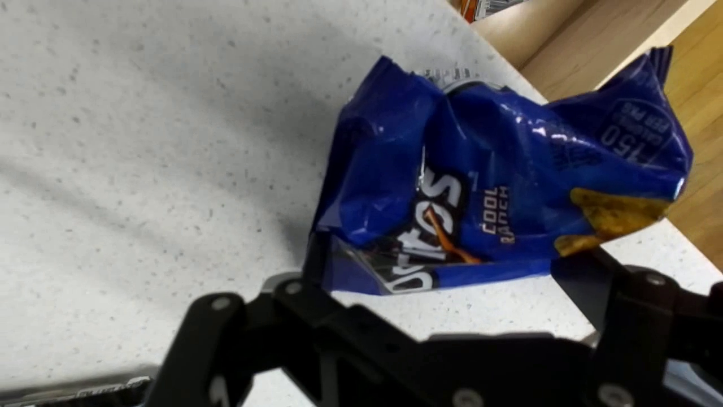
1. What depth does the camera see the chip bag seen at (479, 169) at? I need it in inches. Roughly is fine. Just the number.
5
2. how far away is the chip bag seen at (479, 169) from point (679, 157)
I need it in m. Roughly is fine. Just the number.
0.05
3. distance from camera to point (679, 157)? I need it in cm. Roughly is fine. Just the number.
11
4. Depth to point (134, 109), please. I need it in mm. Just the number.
168
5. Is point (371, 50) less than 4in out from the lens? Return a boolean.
false
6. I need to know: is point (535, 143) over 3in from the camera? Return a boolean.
true
